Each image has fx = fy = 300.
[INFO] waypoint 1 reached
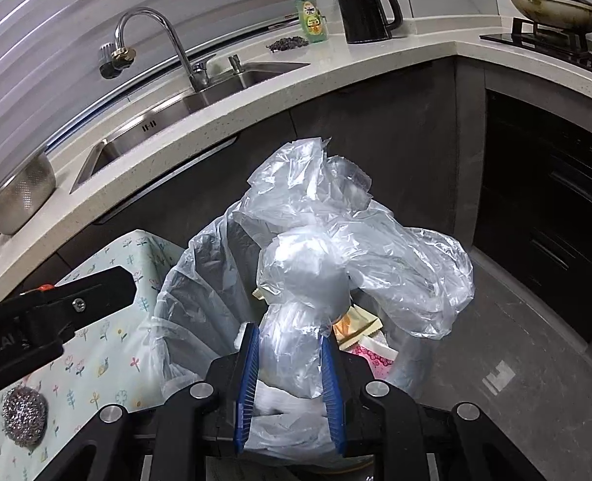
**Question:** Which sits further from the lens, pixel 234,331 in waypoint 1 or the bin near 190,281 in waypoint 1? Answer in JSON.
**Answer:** {"estimate": "pixel 234,331 in waypoint 1"}

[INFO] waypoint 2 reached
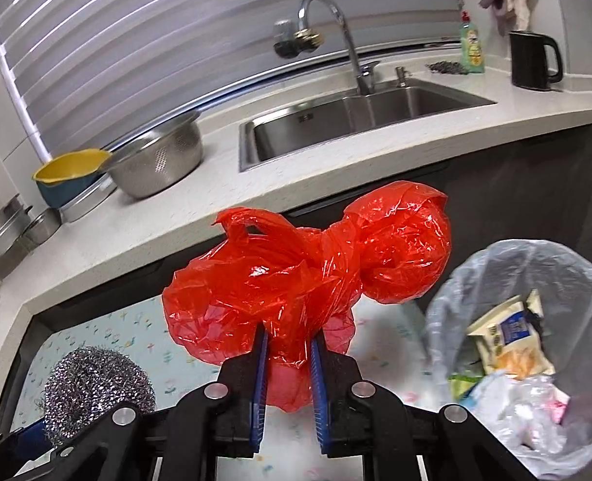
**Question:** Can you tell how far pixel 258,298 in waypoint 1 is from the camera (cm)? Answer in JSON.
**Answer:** {"estimate_cm": 38.3}

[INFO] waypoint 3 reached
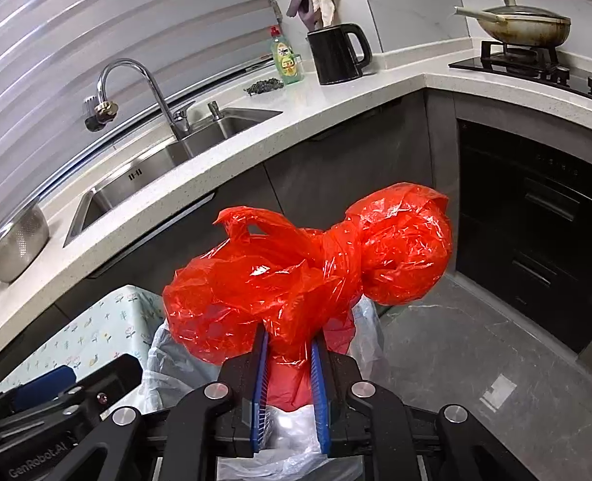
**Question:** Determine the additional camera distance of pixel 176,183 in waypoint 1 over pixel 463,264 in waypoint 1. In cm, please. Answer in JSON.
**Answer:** {"estimate_cm": 38.5}

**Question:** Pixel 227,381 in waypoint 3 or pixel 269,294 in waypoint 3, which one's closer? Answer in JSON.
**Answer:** {"estimate": "pixel 227,381 in waypoint 3"}

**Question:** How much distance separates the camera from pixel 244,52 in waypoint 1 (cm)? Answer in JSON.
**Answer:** {"estimate_cm": 90.1}

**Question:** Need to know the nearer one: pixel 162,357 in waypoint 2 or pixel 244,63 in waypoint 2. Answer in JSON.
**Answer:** {"estimate": "pixel 162,357 in waypoint 2"}

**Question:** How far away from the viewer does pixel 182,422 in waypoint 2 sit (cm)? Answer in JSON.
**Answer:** {"estimate_cm": 5.9}

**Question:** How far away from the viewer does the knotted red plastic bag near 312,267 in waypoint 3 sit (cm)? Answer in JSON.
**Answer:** {"estimate_cm": 13.0}

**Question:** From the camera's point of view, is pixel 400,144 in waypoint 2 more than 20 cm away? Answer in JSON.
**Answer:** {"estimate": true}

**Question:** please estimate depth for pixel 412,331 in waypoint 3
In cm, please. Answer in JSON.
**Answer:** {"estimate_cm": 100.3}

